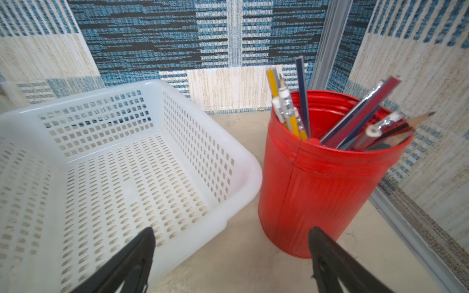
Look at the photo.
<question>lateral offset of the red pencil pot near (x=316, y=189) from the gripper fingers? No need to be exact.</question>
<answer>Maybe 7 cm to the right.</answer>
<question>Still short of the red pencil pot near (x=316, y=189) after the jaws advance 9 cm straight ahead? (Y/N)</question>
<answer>N</answer>
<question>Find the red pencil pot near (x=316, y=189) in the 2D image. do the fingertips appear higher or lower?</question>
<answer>In the 2D image, the fingertips appear lower than the red pencil pot near (x=316, y=189).</answer>
